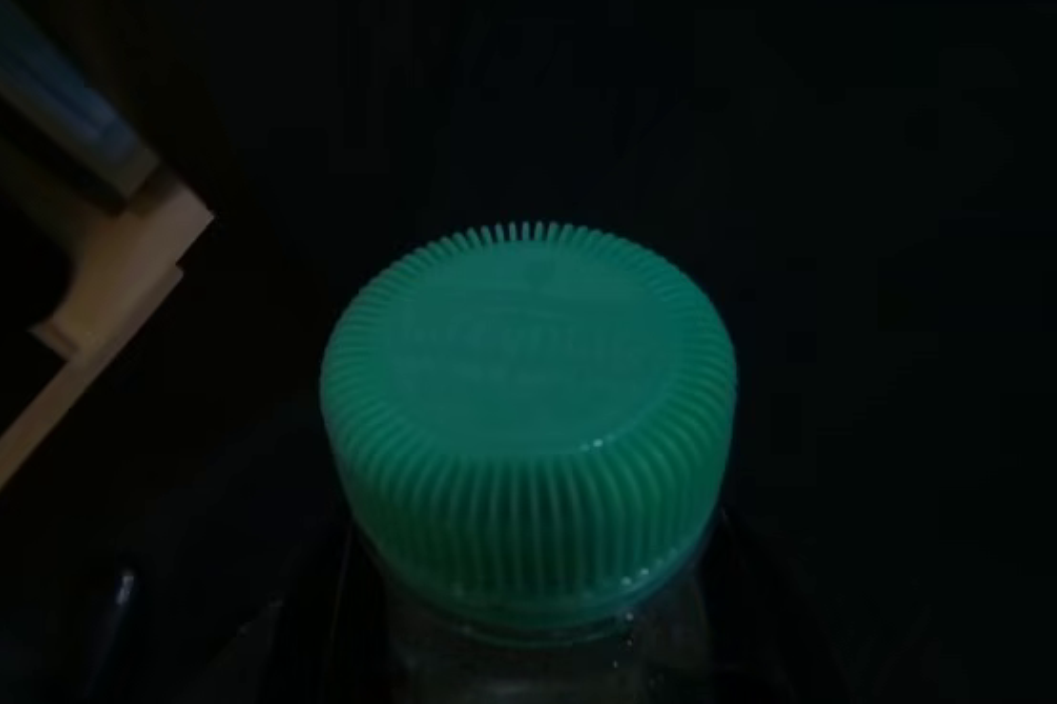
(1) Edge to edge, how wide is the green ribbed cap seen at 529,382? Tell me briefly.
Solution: roughly 3.6 cm
